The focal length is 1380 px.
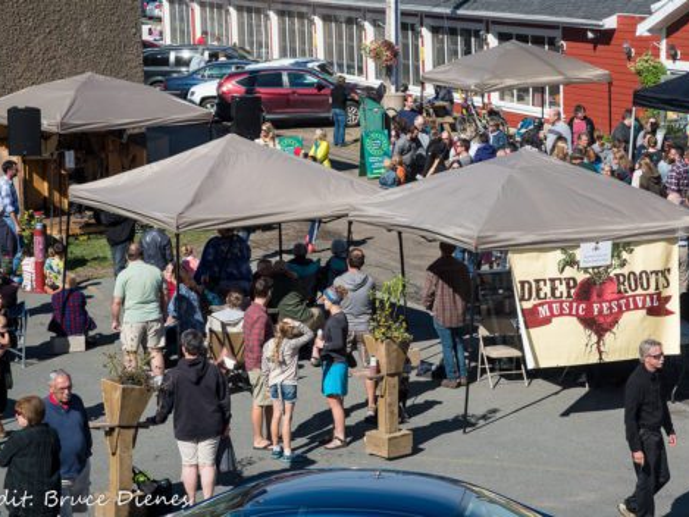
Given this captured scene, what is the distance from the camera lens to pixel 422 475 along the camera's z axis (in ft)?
27.4

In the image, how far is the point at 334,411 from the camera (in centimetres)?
1295

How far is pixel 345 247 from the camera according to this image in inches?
669

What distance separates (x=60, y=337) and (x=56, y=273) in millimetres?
2734

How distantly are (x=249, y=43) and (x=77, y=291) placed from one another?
35713 mm

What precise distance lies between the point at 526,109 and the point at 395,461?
76.0 ft

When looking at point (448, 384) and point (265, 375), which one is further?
point (448, 384)

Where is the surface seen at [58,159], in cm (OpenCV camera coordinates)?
(-519, -180, 2498)

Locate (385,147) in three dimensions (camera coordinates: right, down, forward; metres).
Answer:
(0.83, -2.23, 27.60)

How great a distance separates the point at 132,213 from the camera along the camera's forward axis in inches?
595

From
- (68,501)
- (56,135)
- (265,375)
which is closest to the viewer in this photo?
(68,501)

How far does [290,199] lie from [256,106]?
356 inches

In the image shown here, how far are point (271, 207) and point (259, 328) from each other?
2299mm

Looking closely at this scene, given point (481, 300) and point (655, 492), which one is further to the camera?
point (481, 300)

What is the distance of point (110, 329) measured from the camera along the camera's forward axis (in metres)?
17.6

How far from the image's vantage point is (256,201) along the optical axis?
15.3 meters

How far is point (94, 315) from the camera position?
18.4 meters

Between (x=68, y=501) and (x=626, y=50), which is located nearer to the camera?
(x=68, y=501)

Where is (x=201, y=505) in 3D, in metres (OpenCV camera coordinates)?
(-0.86, 1.50, 8.34)

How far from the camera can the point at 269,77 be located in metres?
35.3

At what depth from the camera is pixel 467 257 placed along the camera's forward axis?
61.0 feet

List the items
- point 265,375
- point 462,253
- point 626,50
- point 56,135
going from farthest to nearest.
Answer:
point 626,50 > point 56,135 > point 462,253 > point 265,375

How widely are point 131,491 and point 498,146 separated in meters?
15.4
